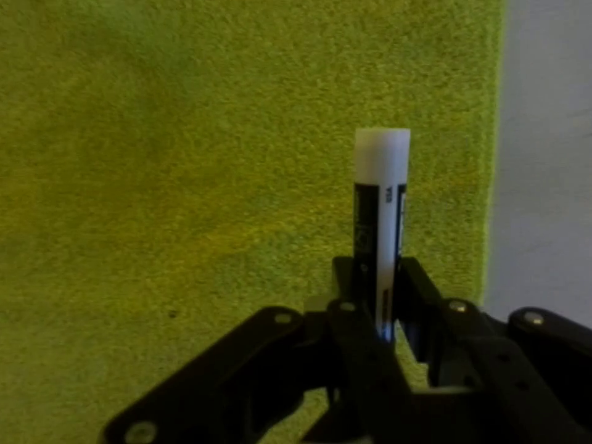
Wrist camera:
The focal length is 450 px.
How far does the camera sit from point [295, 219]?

roughly 8.6 inches

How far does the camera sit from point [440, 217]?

roughly 8.3 inches

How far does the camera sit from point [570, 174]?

roughly 8.1 inches

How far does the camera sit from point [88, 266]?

roughly 9.3 inches

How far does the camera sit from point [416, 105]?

roughly 8.0 inches

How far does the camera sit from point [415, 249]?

roughly 8.4 inches

